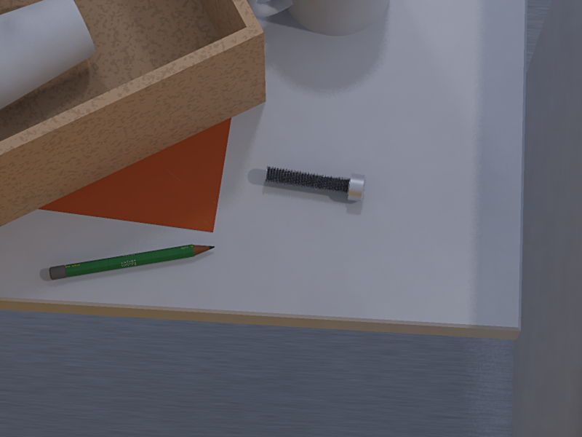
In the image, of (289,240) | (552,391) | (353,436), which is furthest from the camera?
(353,436)

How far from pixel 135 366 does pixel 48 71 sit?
942 millimetres

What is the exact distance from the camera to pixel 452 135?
4.002 feet

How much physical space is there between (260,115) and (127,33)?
113 millimetres

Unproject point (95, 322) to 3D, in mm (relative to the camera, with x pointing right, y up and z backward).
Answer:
(-237, -126, -2102)

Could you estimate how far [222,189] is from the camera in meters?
1.21

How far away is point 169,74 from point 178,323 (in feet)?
3.36

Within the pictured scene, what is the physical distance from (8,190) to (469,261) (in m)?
0.32

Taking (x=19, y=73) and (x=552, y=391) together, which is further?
(x=552, y=391)

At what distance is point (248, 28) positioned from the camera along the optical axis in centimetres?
111.3

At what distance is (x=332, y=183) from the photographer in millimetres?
1194

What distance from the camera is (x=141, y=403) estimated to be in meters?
2.07

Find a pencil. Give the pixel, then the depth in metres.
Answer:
[126,261], 1.182 metres

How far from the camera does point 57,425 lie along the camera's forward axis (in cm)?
206.4

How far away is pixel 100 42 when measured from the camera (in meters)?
1.24

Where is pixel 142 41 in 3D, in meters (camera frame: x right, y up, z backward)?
(-0.106, 0.126, -1.238)

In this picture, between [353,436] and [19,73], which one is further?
[353,436]

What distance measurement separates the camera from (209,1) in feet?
3.97
